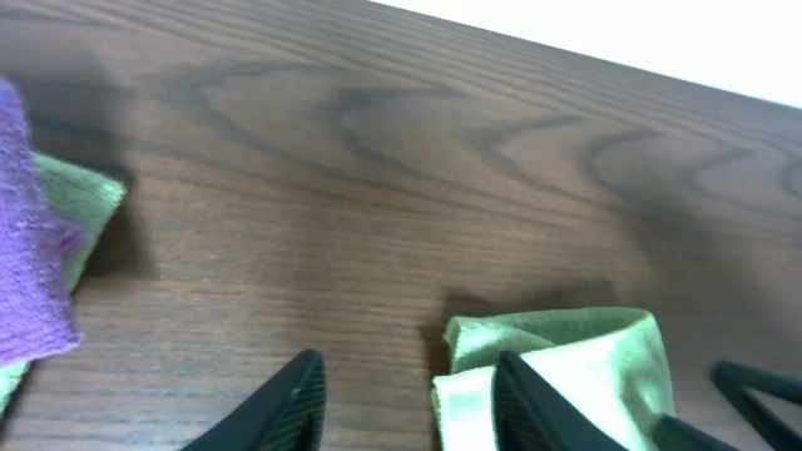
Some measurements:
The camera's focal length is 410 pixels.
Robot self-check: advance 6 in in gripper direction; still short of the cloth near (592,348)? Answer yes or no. no
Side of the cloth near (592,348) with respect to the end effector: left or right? right
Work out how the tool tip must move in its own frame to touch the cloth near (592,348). 4.1 in to the right, 3.4 in down and 3.9 in forward
